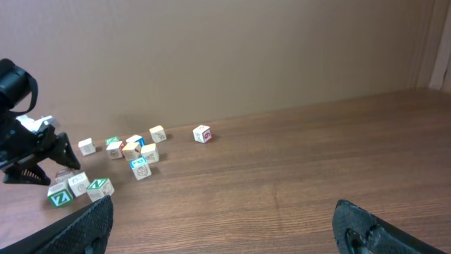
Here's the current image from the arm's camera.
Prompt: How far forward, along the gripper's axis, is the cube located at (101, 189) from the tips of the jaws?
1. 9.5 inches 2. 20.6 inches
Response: 1.

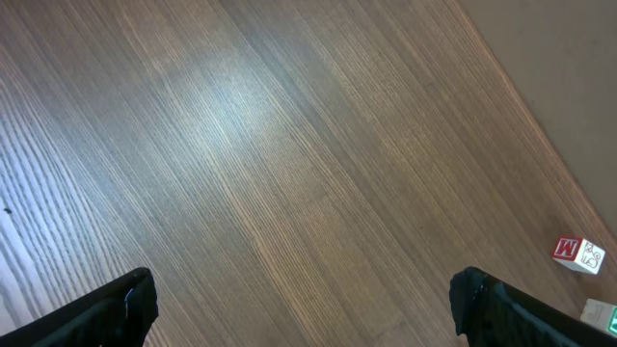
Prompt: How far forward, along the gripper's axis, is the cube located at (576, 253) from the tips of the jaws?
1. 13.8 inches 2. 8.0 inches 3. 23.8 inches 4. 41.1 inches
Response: 2.

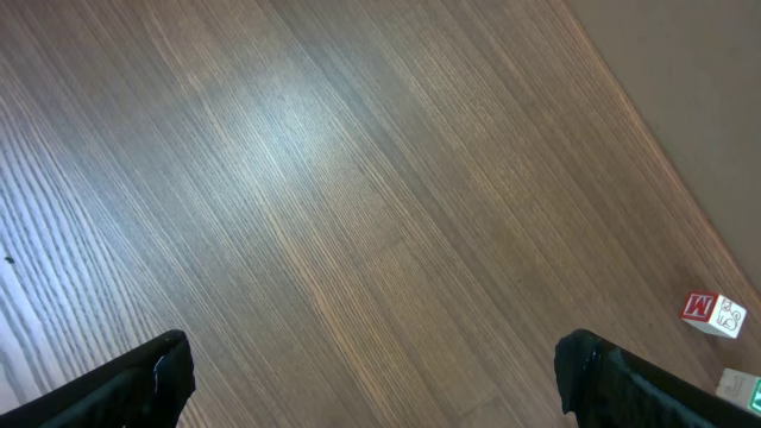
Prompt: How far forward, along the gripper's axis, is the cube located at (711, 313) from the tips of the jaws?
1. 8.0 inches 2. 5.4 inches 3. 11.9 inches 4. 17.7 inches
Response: 1.

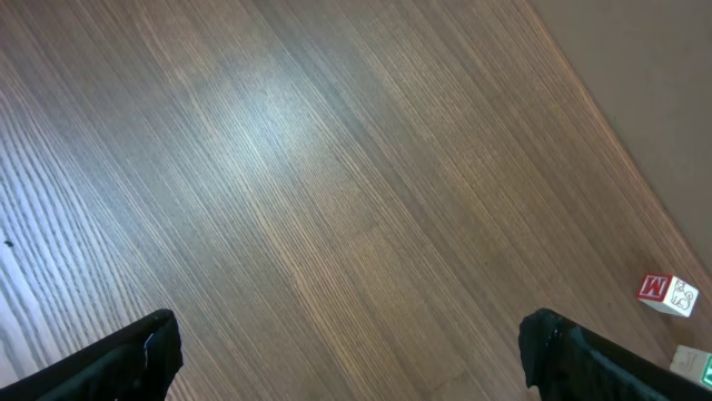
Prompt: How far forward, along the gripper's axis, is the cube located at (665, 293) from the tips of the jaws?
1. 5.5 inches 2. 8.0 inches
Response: 2.

